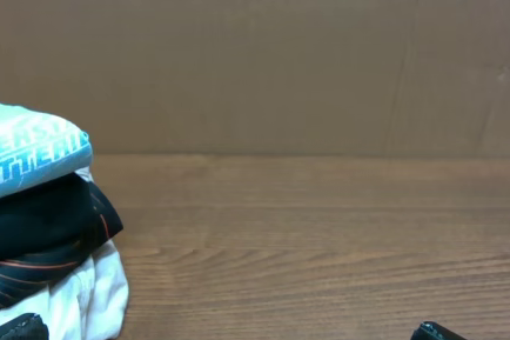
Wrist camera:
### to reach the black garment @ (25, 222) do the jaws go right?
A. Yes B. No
B.

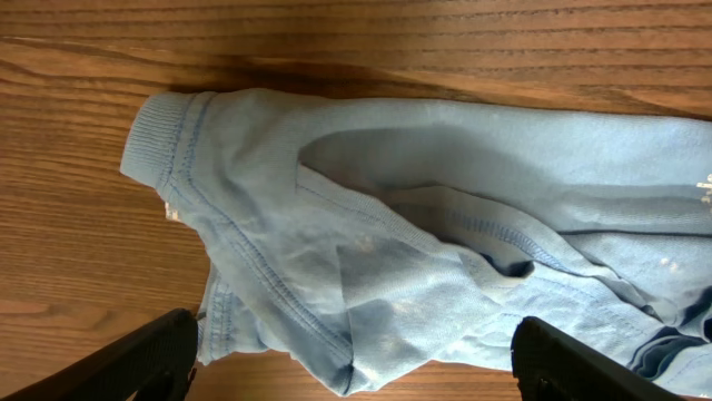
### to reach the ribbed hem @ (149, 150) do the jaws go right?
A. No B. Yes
A.

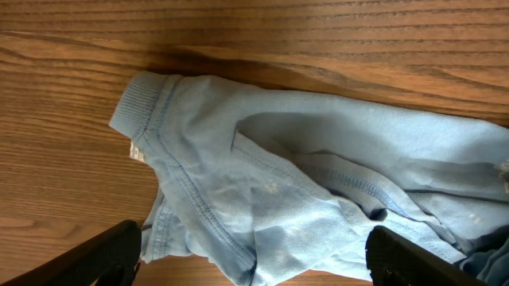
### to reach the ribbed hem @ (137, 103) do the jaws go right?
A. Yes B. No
B.

